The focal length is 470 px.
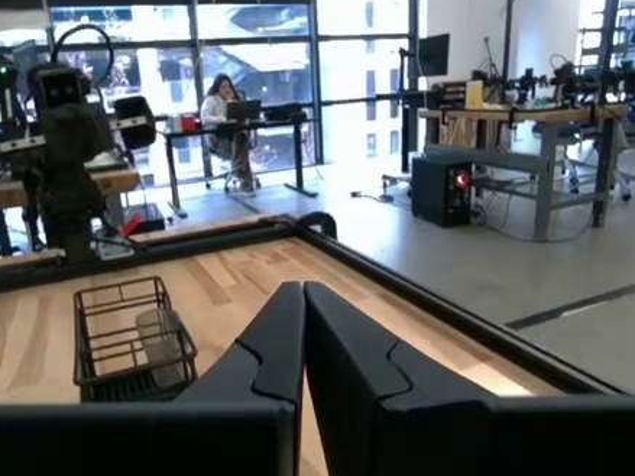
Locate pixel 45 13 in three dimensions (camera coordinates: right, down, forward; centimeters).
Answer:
(-234.0, -193.6, 376.5)

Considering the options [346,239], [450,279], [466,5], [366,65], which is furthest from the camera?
[366,65]

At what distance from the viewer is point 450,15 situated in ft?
15.16

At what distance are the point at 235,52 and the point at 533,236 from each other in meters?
3.11

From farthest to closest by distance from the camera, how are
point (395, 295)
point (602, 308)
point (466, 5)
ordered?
point (466, 5)
point (602, 308)
point (395, 295)

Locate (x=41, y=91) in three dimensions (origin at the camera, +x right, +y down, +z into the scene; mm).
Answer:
(-330, -175, 525)

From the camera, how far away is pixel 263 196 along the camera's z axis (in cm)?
427.0

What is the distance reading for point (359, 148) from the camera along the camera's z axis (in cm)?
528.2

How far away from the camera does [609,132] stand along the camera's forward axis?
3252mm

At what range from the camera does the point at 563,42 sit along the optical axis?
4249 mm

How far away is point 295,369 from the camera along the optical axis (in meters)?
0.07

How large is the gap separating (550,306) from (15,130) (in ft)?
7.64

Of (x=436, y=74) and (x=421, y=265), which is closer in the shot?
(x=421, y=265)

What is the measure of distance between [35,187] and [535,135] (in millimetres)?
3489

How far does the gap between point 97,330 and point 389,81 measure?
5.14 m

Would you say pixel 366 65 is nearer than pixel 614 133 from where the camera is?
No

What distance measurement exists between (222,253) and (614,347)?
181.6 centimetres

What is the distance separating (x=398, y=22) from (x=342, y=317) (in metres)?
5.57

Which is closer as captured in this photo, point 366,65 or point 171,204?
point 171,204

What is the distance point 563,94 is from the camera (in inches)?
126.68

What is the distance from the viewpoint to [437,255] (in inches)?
115.15

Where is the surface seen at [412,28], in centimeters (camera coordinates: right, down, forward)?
(99.5, -221.5, 505.0)

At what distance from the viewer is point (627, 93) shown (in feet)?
10.95
